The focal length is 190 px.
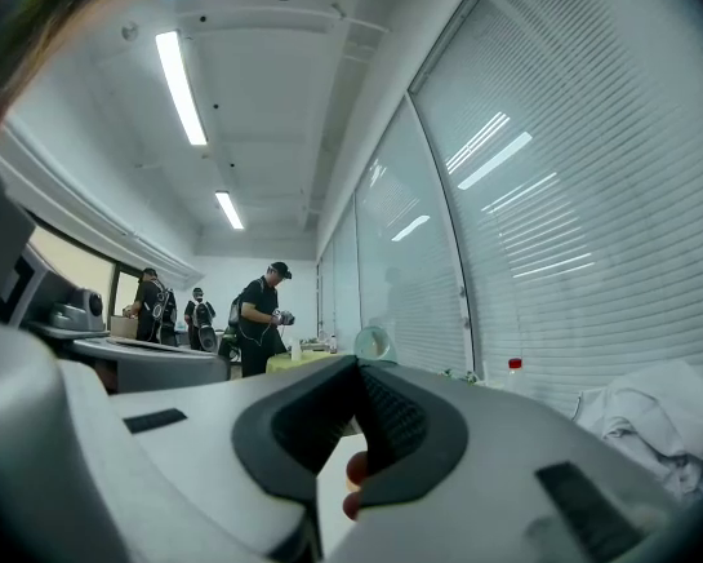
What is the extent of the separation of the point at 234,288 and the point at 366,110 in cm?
437.7

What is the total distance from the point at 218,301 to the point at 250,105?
3.971 metres

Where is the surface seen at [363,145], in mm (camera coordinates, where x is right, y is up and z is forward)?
(104, 1252, 1538)

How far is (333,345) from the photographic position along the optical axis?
2.106 meters

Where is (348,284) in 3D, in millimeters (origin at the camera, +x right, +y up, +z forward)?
(-27, -35, 2009)

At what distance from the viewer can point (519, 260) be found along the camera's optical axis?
1.454 ft

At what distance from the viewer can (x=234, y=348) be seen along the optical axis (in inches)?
75.87

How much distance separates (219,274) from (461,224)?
4.980m

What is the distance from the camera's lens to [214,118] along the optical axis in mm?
1674

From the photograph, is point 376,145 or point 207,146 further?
point 207,146

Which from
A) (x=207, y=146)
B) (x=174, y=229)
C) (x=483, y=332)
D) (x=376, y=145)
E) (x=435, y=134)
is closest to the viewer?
(x=483, y=332)

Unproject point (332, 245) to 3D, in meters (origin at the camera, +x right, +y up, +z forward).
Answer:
(-0.304, 0.551, 2.993)

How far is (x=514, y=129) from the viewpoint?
372mm

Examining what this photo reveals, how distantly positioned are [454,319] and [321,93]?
2.413 m

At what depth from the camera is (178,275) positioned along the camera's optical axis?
3586 millimetres

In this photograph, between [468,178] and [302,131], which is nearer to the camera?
[468,178]

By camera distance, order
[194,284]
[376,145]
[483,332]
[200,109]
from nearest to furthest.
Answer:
[483,332]
[376,145]
[200,109]
[194,284]

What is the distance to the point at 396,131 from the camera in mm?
1026

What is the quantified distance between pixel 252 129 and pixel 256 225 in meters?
2.827

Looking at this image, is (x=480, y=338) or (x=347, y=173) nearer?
(x=480, y=338)

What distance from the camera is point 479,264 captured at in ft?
1.901

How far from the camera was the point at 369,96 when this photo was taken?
135.0 cm

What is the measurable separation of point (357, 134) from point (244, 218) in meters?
3.601
